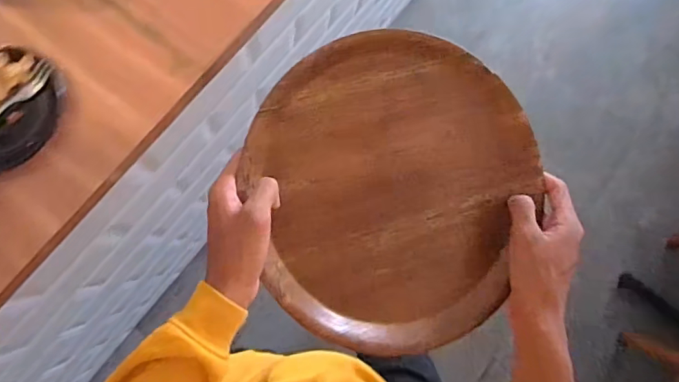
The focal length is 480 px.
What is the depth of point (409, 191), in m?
0.445
